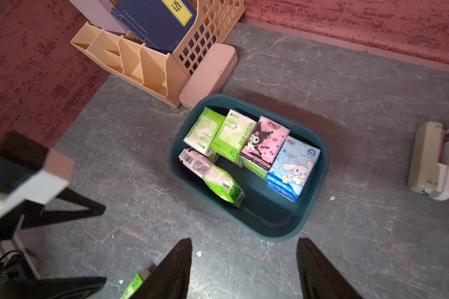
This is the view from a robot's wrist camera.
To open up space between the gripper and the barcoded pink packet at 197,163, which way should the gripper move sideways? -> right
Against the barcoded pink packet at 197,163, is the small beige stapler positioned right or left in this shot? -> right
Is the gripper on the left-hand side of the dark teal storage box at 273,217? Return a boolean. -> True
Which way should the gripper move sideways to get away from the green packet at 230,140, left or right? -> right
